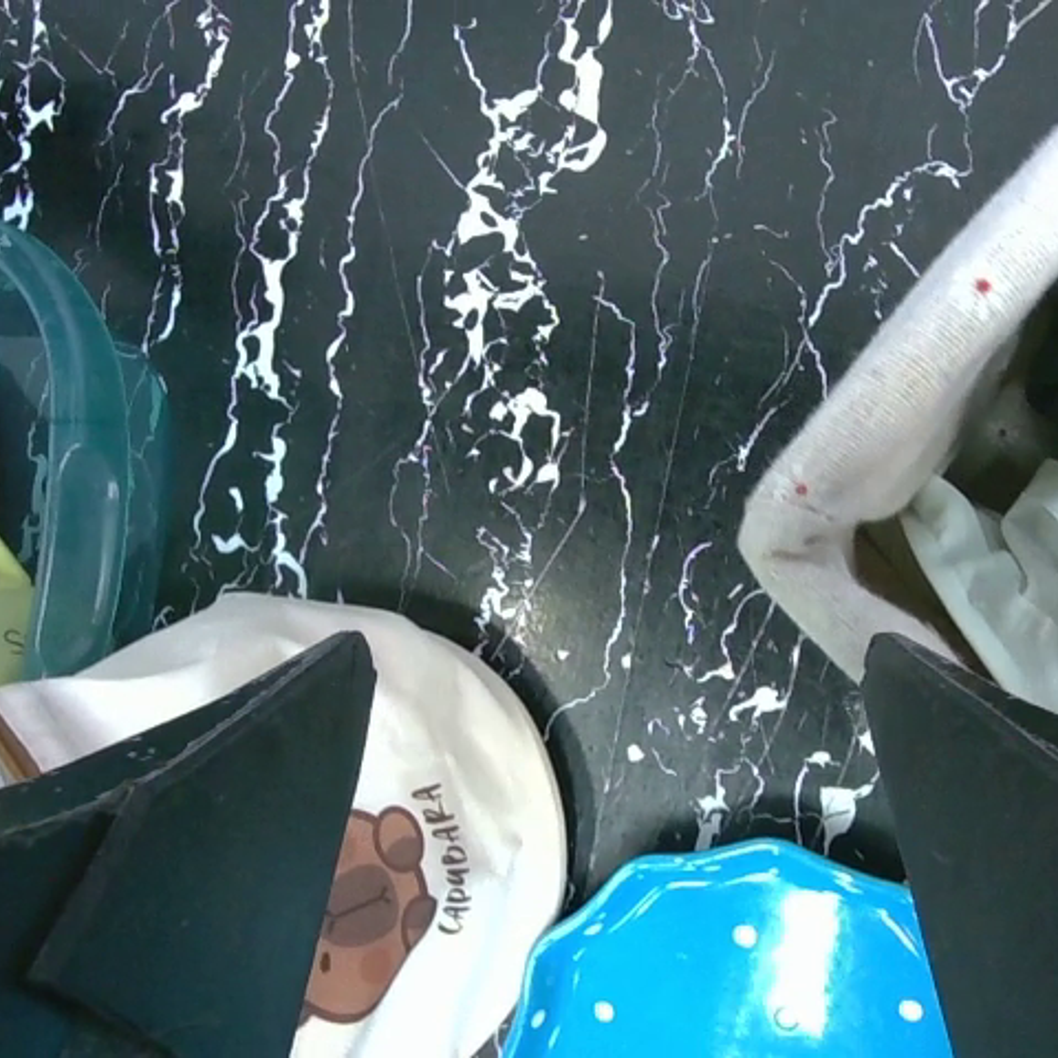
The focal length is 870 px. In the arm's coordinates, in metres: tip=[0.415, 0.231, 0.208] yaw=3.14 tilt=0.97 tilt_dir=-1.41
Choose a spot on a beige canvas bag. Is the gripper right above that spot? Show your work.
Beige canvas bag: pixel (417, 862)
Spot straight below the gripper: (736, 627)
Offset right in the image ≈ -0.098 m
Offset up in the image ≈ -0.076 m
Image right, in the arm's axes = (cos(yaw), sin(yaw)) = (cos(3.14), sin(3.14)) = (-1.000, 0.002)
Image up, in the arm's axes = (-sin(yaw), cos(yaw)) = (-0.002, -1.000)
Move = offset right × image right + offset up × image up = -0.098 × (-1.000, 0.002) + (-0.076) × (-0.002, -1.000) = (0.098, 0.076) m
Goal = tip + move = (0.415, 0.231) + (0.098, 0.076) = (0.513, 0.307) m
Distance to move = √(0.098² + 0.076²) = 0.124 m
Lined up (within 0.02 m)? 0.124 ≥ 0.02, so no
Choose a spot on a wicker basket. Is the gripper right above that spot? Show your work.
Wicker basket: pixel (944, 375)
Spot straight below the gripper: (736, 627)
Offset right in the image ≈ 0.058 m
Offset up in the image ≈ 0.047 m
Image right, in the arm's axes = (cos(yaw), sin(yaw)) = (cos(3.14), sin(3.14)) = (-1.000, 0.002)
Image up, in the arm's axes = (-sin(yaw), cos(yaw)) = (-0.002, -1.000)
Move = offset right × image right + offset up × image up = 0.058 × (-1.000, 0.002) + 0.047 × (-0.002, -1.000) = (-0.058, -0.047) m
Goal = tip + move = (0.415, 0.231) + (-0.058, -0.047) = (0.357, 0.184) m
Distance to move = √((-0.058)² + (-0.047)²) = 0.075 m
Lined up (within 0.02 m)? 0.075 ≥ 0.02, so no
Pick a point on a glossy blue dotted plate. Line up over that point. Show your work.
Glossy blue dotted plate: pixel (724, 970)
Spot straight below the gripper: (736, 627)
Offset right in the image ≈ -0.006 m
Offset up in the image ≈ -0.129 m
Image right, in the arm's axes = (cos(yaw), sin(yaw)) = (cos(3.14), sin(3.14)) = (-1.000, 0.002)
Image up, in the arm's axes = (-sin(yaw), cos(yaw)) = (-0.002, -1.000)
Move = offset right × image right + offset up × image up = -0.006 × (-1.000, 0.002) + (-0.129) × (-0.002, -1.000) = (0.006, 0.129) m
Goal = tip + move = (0.415, 0.231) + (0.006, 0.129) = (0.421, 0.360) m
Distance to move = √(0.006² + 0.129²) = 0.129 m
Lined up to begin with (within 0.02 m)? 0.129 ≥ 0.02, so no
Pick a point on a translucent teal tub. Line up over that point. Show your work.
Translucent teal tub: pixel (95, 441)
Spot straight below the gripper: (736, 627)
Offset right in the image ≈ -0.220 m
Offset up in the image ≈ 0.069 m
Image right, in the arm's axes = (cos(yaw), sin(yaw)) = (cos(3.14), sin(3.14)) = (-1.000, 0.002)
Image up, in the arm's axes = (-sin(yaw), cos(yaw)) = (-0.002, -1.000)
Move = offset right × image right + offset up × image up = -0.220 × (-1.000, 0.002) + 0.069 × (-0.002, -1.000) = (0.220, -0.069) m
Goal = tip + move = (0.415, 0.231) + (0.220, -0.069) = (0.635, 0.162) m
Distance to move = √(0.220² + (-0.069)²) = 0.231 m
Lined up to begin with (within 0.02 m)? 0.231 ≥ 0.02, so no
